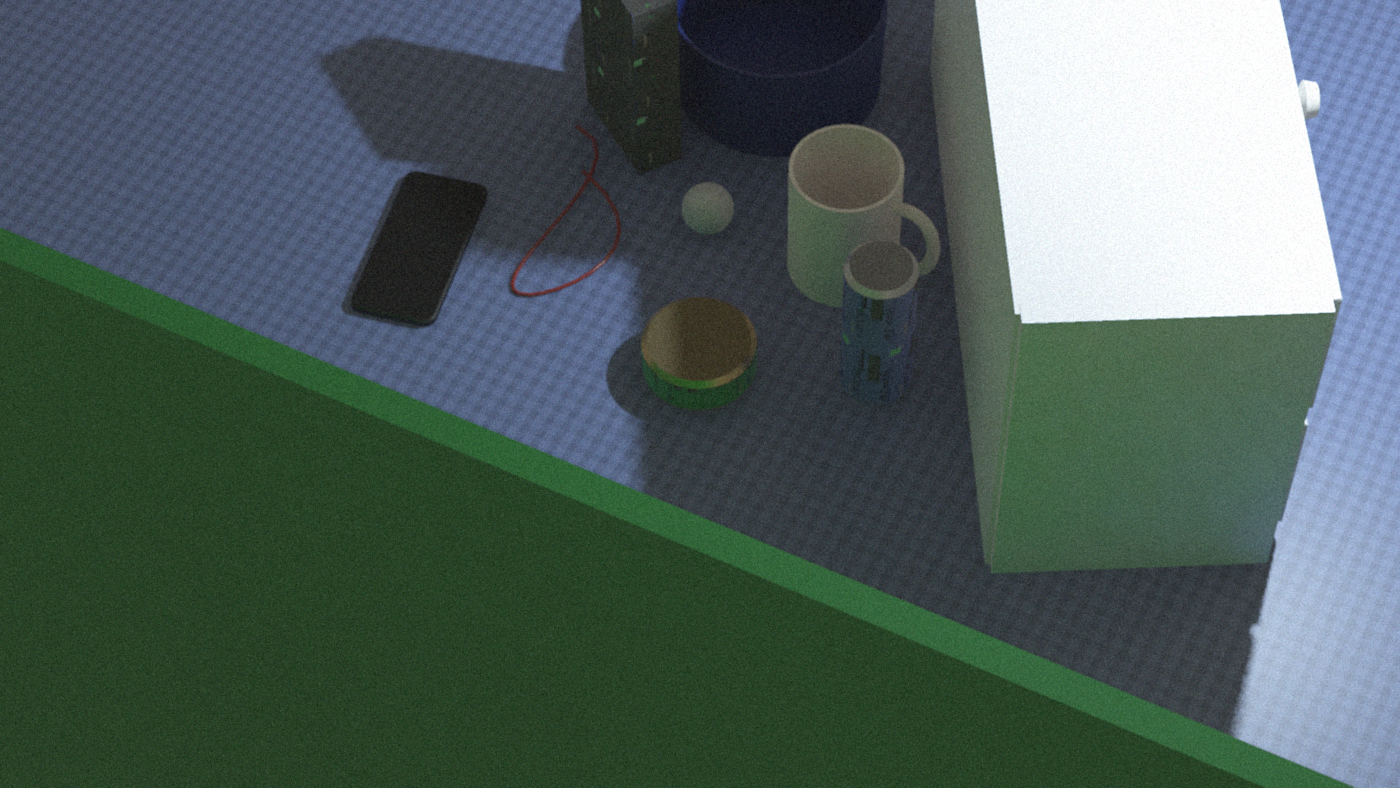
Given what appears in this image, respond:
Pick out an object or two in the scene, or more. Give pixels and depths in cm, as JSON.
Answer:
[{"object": "mug", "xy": [845, 183], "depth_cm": 215.4}, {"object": "can", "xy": [699, 353], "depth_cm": 207.8}]

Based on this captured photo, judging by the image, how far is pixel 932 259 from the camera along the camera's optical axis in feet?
6.89

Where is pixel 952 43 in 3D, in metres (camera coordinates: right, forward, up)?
(0.187, 2.101, 0.259)

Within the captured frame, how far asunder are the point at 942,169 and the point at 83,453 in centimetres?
75.1

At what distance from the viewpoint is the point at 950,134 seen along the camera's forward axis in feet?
7.02

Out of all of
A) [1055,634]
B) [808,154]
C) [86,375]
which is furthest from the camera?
[808,154]

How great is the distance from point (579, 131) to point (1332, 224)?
591 mm

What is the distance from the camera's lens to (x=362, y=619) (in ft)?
5.82

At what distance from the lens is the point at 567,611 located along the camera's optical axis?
1634mm

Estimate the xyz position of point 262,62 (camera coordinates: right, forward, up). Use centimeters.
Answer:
(-35.4, 230.1, 26.8)

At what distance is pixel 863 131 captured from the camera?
2103 mm

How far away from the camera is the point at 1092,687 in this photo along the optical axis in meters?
1.46

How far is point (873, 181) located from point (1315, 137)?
0.37 metres

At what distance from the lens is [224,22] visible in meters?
2.33

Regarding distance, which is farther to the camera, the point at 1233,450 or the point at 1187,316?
the point at 1233,450

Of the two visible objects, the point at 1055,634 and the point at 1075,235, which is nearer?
the point at 1075,235

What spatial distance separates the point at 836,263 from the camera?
6.902ft

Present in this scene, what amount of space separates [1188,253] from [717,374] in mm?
406
